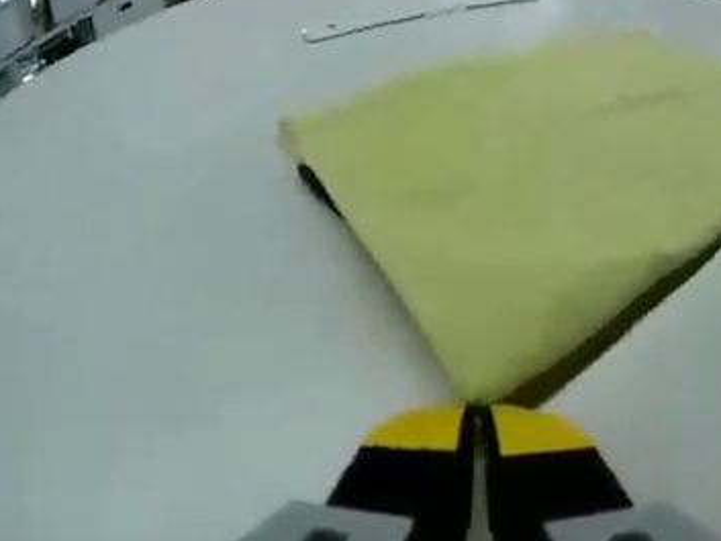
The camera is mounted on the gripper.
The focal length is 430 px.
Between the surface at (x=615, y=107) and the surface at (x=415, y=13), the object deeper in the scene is the surface at (x=415, y=13).
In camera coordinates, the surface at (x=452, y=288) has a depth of 0.15 m.
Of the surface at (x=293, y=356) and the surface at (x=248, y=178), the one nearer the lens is the surface at (x=293, y=356).
